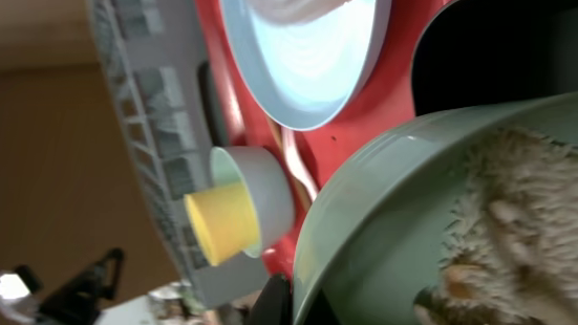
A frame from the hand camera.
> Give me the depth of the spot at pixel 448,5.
roughly 3.9 in
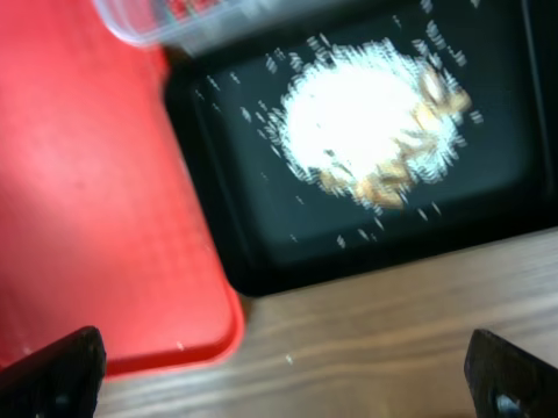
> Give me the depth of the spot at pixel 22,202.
roughly 13.5 in
